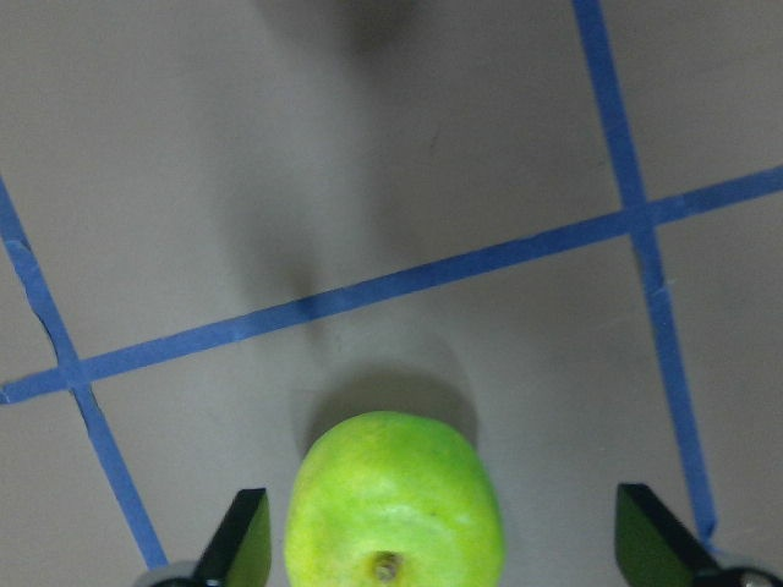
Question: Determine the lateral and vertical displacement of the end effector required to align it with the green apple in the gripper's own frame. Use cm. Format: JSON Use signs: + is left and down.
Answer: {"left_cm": 1.2, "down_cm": 1.3}

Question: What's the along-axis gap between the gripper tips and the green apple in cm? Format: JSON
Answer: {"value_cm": 2.0}

